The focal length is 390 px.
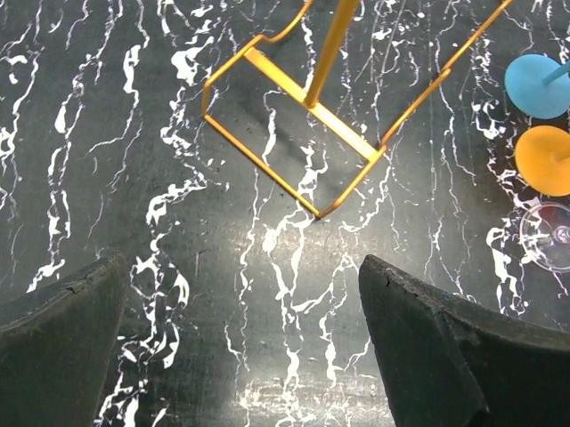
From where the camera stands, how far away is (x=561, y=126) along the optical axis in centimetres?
42.6

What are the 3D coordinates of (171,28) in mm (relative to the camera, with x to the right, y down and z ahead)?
(-115, -188, 380)

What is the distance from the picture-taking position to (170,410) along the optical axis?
1.003 ft

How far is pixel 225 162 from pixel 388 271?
0.259 meters

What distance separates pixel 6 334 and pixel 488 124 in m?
0.446

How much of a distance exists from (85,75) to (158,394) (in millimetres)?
302

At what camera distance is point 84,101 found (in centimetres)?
34.9

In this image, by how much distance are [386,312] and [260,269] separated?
0.227 metres

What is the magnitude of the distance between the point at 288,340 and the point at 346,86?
0.830ft

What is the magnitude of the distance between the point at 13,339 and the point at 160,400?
0.885 ft

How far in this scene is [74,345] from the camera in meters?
0.100

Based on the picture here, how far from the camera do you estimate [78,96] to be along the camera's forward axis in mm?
350

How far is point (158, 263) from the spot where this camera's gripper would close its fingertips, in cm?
20.6

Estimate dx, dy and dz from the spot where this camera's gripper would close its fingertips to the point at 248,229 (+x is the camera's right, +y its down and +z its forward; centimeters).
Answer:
(-1.7, -0.4, 20.0)

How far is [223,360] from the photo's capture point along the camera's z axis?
321 millimetres

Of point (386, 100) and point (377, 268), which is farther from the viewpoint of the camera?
point (386, 100)

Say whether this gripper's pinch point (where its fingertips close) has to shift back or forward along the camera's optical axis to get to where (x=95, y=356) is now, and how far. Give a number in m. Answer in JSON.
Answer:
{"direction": "back", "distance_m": 0.034}

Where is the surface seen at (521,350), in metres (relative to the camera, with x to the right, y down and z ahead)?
(0.038, 0.022, 0.065)

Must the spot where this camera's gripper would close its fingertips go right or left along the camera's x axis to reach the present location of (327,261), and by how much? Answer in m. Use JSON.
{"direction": "right", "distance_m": 0.054}

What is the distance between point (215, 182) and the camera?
0.353 meters

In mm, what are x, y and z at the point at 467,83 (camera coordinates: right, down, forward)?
(189, -136, 420)

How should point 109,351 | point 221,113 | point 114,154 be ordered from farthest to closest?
point 221,113 > point 114,154 > point 109,351

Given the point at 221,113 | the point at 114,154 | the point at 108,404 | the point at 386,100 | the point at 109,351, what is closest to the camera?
the point at 109,351

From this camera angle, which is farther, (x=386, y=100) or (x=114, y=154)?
(x=386, y=100)

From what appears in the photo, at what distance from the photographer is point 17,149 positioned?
0.330 m

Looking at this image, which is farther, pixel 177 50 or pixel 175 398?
pixel 177 50

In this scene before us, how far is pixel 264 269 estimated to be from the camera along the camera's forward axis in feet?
1.126
